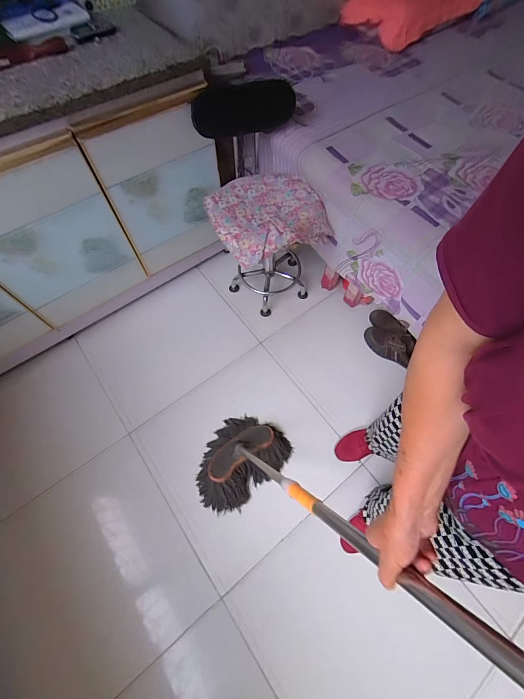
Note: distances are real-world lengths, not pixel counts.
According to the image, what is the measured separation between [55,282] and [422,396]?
1183 mm

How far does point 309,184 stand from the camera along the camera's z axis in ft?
3.503

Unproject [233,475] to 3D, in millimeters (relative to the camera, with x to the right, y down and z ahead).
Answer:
(-93, 419, 1084)

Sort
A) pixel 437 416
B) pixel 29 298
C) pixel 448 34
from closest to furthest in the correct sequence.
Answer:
pixel 437 416
pixel 29 298
pixel 448 34

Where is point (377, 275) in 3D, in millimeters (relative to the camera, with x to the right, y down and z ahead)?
(409, -261, 1078)

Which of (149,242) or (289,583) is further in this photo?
(149,242)

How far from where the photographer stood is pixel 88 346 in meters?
1.422

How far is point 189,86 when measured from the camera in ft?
2.671

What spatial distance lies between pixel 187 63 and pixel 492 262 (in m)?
0.936

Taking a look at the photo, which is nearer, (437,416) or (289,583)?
(437,416)

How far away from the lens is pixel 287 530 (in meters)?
1.059

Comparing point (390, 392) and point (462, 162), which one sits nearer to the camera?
point (462, 162)

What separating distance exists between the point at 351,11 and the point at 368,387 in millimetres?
1610

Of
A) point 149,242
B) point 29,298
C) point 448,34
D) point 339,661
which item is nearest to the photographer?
point 339,661

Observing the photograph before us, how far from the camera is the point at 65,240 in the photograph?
0.989 m

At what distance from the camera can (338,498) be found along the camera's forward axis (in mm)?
1082

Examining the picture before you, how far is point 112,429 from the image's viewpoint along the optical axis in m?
1.520

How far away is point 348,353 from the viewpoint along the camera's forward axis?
1368 millimetres

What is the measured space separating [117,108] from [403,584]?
1.099 metres

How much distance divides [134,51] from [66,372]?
1.192m

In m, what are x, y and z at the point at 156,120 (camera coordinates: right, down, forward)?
(-0.287, -0.629, 0.847)

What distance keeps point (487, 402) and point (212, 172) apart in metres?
1.153

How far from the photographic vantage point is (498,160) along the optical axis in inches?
39.37
